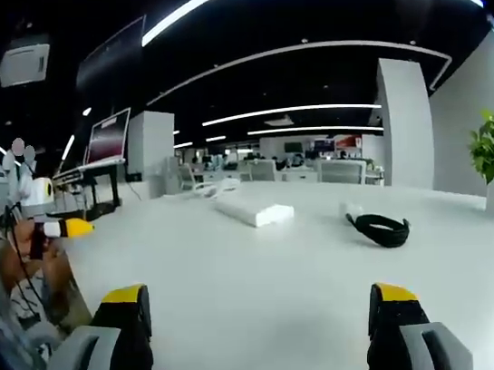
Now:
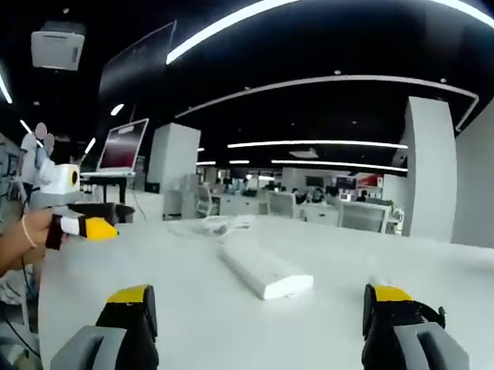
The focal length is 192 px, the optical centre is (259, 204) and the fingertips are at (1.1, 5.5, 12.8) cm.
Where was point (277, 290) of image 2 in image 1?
[265, 218]
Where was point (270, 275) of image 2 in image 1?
[259, 208]
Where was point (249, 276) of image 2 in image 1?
[241, 212]
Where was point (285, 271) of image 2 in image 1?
[270, 205]
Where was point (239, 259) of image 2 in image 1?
[231, 203]
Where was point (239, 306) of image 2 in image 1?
[234, 236]
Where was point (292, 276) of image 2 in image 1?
[276, 205]
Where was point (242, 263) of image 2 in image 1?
[233, 205]
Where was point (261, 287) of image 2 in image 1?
[252, 216]
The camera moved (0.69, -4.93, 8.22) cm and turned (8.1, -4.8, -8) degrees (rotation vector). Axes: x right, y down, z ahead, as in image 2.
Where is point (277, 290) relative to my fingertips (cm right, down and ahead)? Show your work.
Same point in image 1: (265, 218)
Lens distortion: too large to triangulate
Depth by eye ≈ 26.5 cm
Right of the camera ≈ 2.6 cm
Down from the camera ≈ 12.7 cm
From the fingertips = (right, down, depth) - fingertips = (2.6, 12.7, 26.5) - (1.1, 5.5, 12.8) = (1.5, 7.2, 13.7) cm
Between the fingers? no
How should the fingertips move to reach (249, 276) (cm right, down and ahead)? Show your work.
Same point in image 1: (241, 212)
Lens distortion: too large to triangulate
Depth by eye ≈ 30.1 cm
Right of the camera ≈ -1.7 cm
Down from the camera ≈ 11.7 cm
From the fingertips = (right, down, depth) - fingertips = (-1.7, 11.7, 30.1) - (1.1, 5.5, 12.8) = (-2.8, 6.2, 17.3) cm
Between the fingers? no
